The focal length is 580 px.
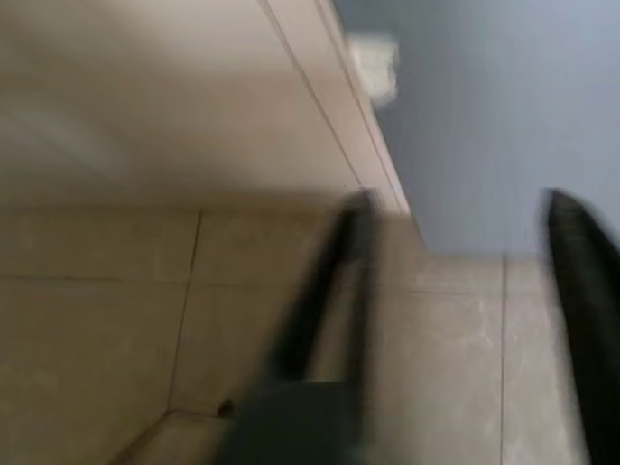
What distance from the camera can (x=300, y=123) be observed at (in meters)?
0.766

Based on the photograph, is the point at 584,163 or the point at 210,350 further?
the point at 210,350

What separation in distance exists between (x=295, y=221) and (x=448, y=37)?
758 mm

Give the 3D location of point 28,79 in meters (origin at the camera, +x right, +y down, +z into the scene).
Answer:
(-0.322, -0.179, 0.747)

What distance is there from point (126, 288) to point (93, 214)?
0.539 feet

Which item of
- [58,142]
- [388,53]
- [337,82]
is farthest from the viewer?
[58,142]

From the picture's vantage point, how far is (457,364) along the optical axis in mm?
1015

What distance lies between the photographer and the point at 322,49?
2.004ft

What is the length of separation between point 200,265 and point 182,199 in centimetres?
15.7

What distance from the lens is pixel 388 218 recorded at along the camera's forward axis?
109.1 centimetres

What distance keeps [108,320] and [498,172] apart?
875 mm

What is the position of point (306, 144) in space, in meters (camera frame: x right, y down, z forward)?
(-0.003, -0.124, 0.828)

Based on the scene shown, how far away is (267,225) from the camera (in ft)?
3.869

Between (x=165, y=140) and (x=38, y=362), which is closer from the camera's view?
(x=165, y=140)

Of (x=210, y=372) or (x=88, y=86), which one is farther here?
(x=210, y=372)

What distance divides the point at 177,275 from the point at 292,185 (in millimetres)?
363

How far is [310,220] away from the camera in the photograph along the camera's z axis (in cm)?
114.4

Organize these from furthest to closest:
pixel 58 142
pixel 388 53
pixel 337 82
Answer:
1. pixel 58 142
2. pixel 337 82
3. pixel 388 53

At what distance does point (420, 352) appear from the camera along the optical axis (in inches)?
41.01

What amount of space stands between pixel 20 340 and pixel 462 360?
2.852ft

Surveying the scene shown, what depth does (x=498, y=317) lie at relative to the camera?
101.4cm

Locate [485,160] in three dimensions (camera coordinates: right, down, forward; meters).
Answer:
(0.189, -0.080, 0.618)

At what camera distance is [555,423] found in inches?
36.88
